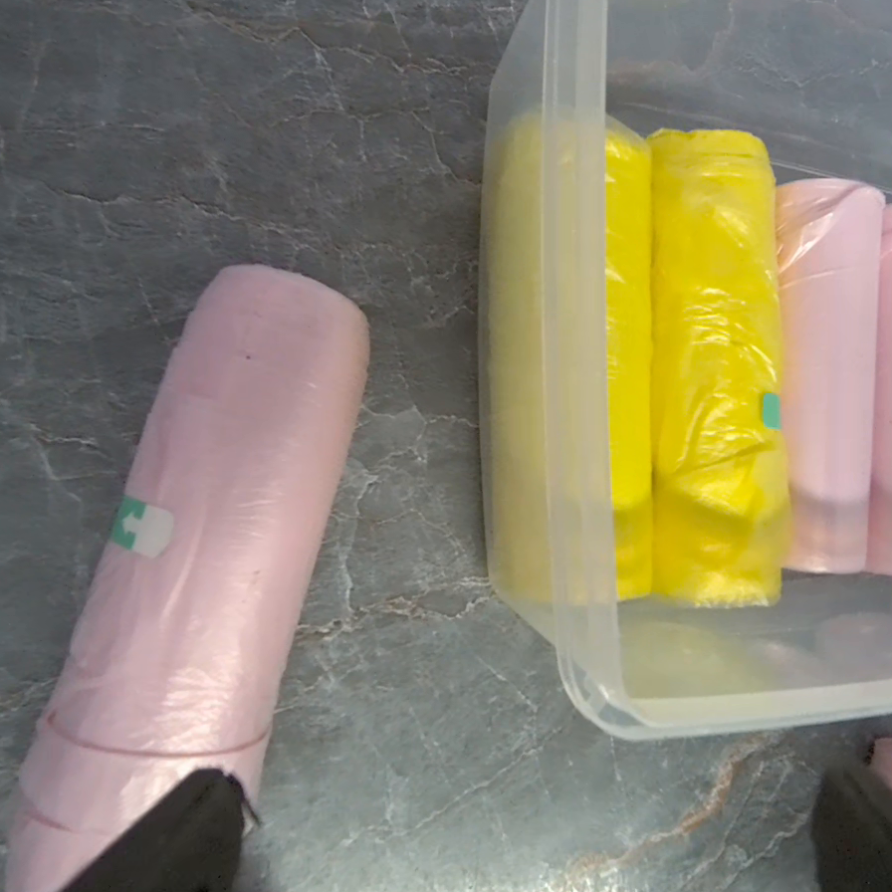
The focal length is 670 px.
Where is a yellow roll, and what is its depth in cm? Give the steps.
Position in the image: (718, 290)
Endpoints: (717, 130), (722, 606)
Span in the image = sqrt((722 - 717)^2 + (606 - 130)^2) = 476 px
Physical span: about 13.9 cm
Depth = focal length * physical span / span in the image = 670 * 13.9 / 476 = 19.6 cm
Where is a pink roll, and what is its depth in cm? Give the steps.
Position in the image: (823, 211)
Endpoints: (830, 179), (830, 571)
Span in the image = 571 - 179 = 392 px
Physical span: about 12.6 cm
Depth = focal length * physical span / span in the image = 670 * 12.6 / 392 = 21.5 cm
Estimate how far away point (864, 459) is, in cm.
23.4
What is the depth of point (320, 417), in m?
0.166
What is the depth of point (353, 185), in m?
0.216
